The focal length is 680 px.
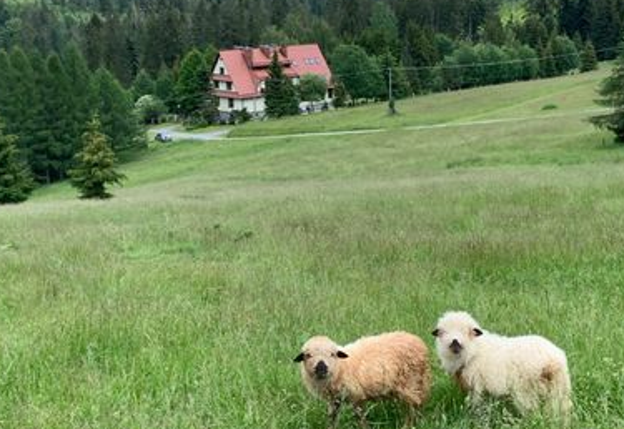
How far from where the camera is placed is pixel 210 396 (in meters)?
5.76

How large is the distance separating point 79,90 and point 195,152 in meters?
18.1

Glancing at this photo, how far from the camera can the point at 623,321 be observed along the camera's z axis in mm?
6736

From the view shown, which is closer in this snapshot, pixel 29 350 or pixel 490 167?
pixel 29 350

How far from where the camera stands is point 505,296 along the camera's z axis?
810 cm

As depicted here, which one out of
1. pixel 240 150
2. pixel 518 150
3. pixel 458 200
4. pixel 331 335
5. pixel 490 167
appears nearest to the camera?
pixel 331 335

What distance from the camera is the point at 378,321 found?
7.49 m

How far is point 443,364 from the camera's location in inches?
218

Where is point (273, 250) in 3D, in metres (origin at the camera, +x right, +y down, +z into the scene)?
(-0.69, 0.65, 12.55)

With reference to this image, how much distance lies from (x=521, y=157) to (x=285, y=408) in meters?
37.2

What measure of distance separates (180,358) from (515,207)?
11.0 meters

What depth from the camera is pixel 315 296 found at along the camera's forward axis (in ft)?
28.3

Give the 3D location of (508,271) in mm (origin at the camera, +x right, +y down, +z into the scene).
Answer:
(2811, 820, 9603)

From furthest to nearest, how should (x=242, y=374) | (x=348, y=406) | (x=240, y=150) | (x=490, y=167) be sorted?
(x=240, y=150)
(x=490, y=167)
(x=242, y=374)
(x=348, y=406)

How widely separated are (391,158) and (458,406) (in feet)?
141

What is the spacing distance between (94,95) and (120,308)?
76.1 m

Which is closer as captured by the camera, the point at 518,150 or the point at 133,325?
the point at 133,325

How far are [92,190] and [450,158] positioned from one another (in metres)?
23.1

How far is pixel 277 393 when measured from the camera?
229 inches

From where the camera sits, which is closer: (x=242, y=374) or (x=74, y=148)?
(x=242, y=374)

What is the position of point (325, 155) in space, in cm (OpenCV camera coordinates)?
(111, -487, 5549)

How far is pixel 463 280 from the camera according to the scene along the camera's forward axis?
931 centimetres

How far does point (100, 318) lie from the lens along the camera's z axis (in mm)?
8070
